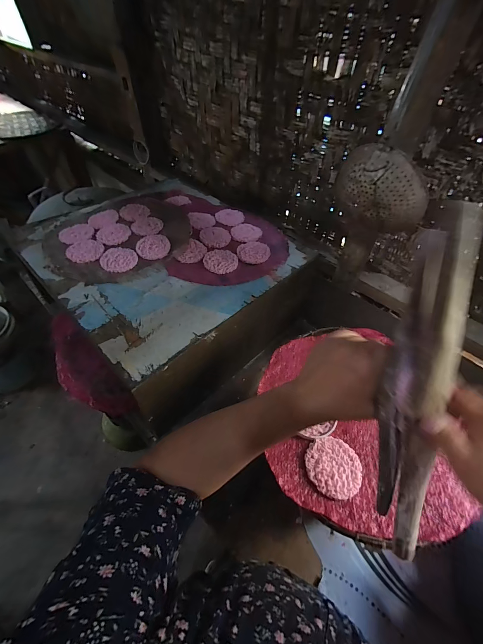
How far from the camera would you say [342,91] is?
0.63m

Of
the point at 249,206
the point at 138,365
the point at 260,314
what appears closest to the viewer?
the point at 138,365

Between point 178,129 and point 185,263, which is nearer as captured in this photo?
point 185,263

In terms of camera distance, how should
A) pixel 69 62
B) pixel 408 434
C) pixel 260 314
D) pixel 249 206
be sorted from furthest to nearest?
pixel 69 62 > pixel 249 206 > pixel 260 314 > pixel 408 434

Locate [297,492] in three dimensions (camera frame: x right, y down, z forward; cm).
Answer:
(7.7, 23.3, 38.8)

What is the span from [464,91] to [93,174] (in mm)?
1636

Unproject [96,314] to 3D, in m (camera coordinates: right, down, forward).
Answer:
(-0.277, -0.015, 0.543)

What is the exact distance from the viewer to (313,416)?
28.1cm

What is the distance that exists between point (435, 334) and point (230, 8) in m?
0.94

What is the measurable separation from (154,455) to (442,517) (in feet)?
1.24

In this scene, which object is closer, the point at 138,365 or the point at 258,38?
the point at 138,365

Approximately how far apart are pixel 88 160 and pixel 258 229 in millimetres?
1273

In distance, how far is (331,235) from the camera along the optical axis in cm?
88.9

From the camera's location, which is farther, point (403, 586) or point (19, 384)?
point (19, 384)

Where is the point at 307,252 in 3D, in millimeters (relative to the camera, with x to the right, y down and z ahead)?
(164, -171, 698)

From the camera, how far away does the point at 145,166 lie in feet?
3.98

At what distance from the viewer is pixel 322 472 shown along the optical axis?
40.3cm

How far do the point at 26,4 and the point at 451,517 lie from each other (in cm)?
218.9

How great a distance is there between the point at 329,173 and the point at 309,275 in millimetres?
301

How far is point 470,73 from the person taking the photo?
0.50 m

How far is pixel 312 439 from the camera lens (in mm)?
436

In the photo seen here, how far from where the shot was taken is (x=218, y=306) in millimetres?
578

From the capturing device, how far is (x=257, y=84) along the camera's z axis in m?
0.76
